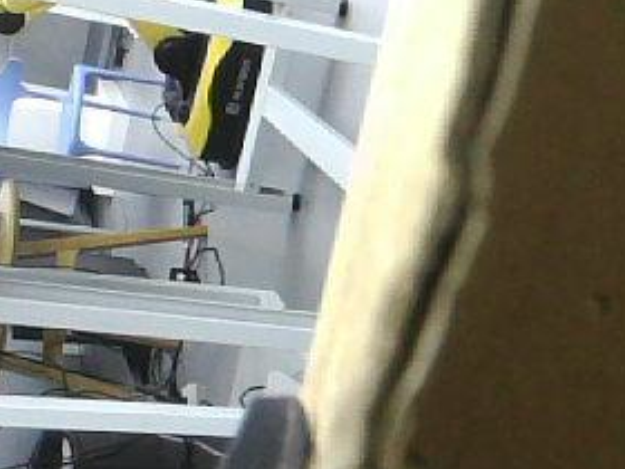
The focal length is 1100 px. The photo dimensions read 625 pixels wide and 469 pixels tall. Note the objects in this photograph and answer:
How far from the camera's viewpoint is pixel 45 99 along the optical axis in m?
4.526

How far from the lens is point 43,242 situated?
346.6cm

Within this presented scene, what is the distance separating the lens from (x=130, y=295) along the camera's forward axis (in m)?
2.150

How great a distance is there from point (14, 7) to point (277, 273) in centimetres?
104.8

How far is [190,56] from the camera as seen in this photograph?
3468mm

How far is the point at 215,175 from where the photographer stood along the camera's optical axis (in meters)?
3.398

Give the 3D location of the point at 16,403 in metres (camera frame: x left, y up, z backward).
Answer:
(0.524, -0.298, -1.976)

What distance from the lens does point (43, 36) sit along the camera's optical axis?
484.5 centimetres

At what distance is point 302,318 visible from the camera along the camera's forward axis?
226.7 cm

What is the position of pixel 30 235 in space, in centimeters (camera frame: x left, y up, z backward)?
(90.3, -0.3, -353.5)

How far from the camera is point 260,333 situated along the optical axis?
2.105m

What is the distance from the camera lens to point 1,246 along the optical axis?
3.417 meters

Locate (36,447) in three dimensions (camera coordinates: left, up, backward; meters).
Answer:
(0.576, -0.445, -2.337)
